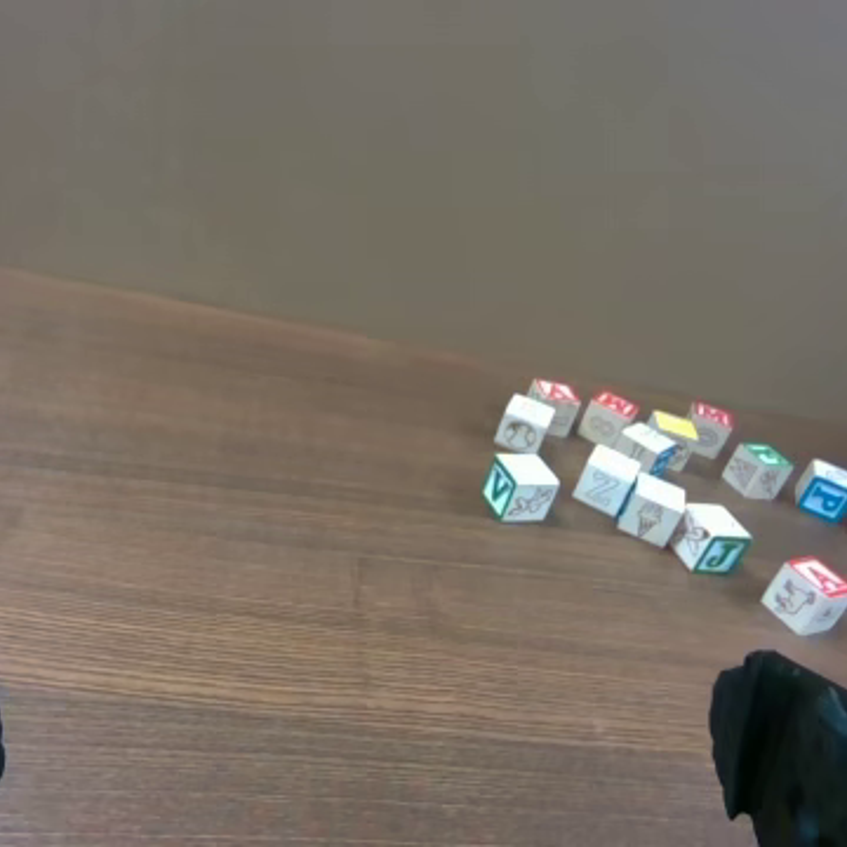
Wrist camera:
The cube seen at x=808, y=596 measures 4 centimetres across.
